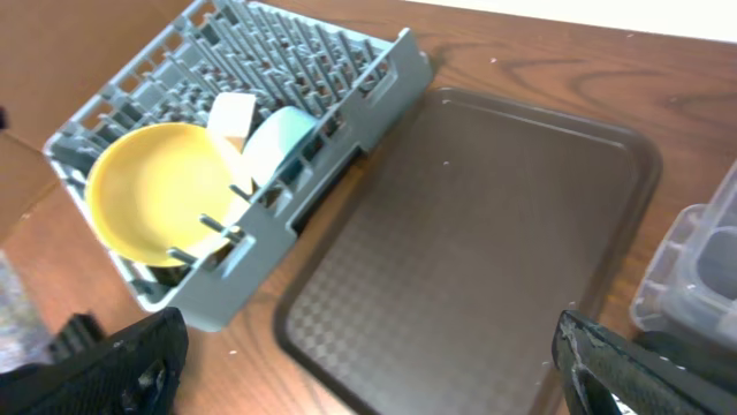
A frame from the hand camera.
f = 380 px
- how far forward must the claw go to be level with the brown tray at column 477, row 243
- around 29.1 centimetres
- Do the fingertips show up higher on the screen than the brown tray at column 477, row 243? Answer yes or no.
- no
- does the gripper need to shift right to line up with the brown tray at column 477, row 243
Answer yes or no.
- yes
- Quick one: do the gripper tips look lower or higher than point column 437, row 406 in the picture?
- higher
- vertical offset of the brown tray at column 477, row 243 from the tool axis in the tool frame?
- down: 14.1 centimetres
